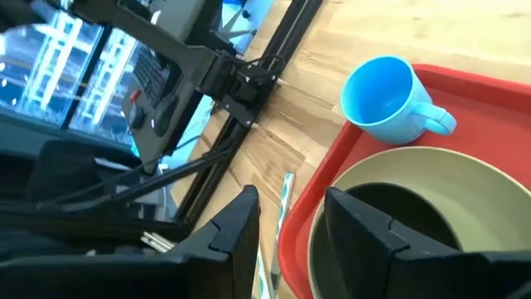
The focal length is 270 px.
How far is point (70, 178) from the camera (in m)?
1.278
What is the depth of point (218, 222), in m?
0.074
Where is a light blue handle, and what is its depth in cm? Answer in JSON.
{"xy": [441, 123], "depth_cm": 26.5}
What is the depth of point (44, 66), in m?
2.767
